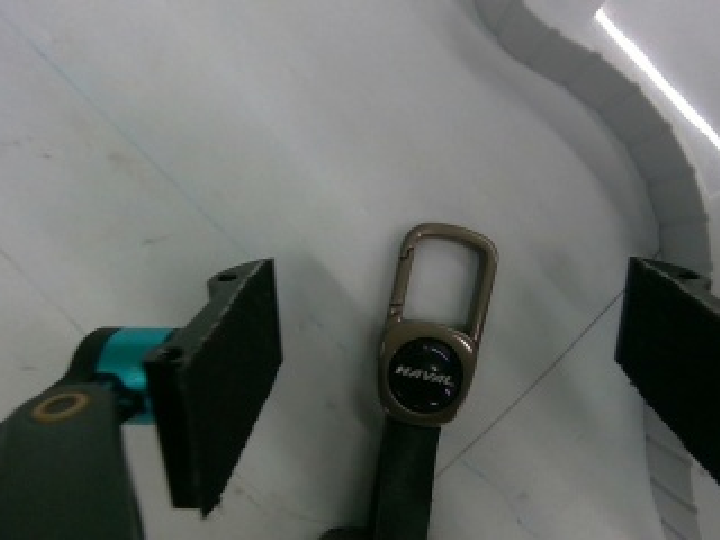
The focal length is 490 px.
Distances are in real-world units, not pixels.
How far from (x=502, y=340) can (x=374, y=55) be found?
7.1 cm

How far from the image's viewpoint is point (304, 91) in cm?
10.9

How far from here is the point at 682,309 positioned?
2.87 inches

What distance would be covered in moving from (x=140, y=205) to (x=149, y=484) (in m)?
0.057

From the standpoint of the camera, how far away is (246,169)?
10.9 centimetres

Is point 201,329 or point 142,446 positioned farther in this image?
point 142,446

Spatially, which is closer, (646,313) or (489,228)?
(646,313)

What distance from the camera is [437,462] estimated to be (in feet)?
0.360

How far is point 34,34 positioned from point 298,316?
82mm

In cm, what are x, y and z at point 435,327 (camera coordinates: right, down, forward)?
(1.5, 1.1, 9.3)

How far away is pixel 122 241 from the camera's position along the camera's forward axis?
0.359 ft

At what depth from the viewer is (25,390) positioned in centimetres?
11.0

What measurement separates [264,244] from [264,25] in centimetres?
4.8

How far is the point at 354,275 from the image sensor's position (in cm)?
11.0

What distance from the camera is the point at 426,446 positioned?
0.091 meters

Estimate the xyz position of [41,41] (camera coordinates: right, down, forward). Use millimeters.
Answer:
(-68, -49, 109)

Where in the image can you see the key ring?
[433,338]
